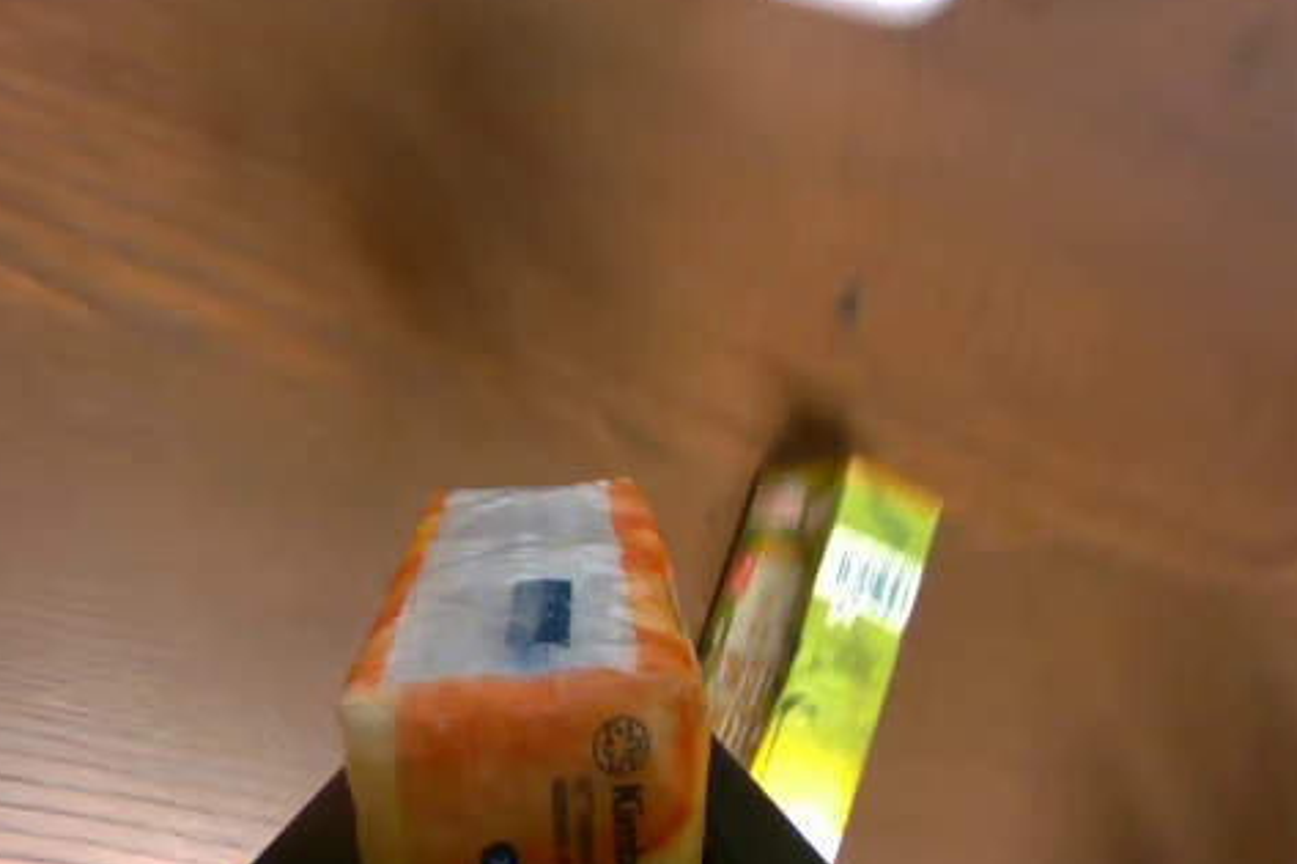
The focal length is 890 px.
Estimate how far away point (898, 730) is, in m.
0.352
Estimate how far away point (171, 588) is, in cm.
27.6
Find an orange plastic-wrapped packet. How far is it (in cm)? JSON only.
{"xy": [522, 722], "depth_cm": 6.4}
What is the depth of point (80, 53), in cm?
28.0
